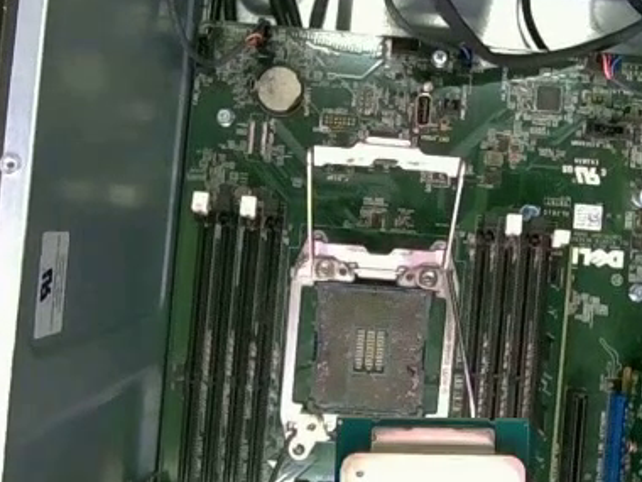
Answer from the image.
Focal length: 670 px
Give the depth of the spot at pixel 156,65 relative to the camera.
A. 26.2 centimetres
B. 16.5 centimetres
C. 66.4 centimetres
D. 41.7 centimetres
A.
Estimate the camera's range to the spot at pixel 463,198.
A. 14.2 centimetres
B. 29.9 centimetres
B.
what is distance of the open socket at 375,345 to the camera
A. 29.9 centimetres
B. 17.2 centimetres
A.
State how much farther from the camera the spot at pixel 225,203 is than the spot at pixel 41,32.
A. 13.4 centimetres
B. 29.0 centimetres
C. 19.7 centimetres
A.
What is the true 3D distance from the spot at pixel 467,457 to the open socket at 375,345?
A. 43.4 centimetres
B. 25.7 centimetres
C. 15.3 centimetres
C.
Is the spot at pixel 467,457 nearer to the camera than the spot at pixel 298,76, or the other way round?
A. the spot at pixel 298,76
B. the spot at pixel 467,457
B.
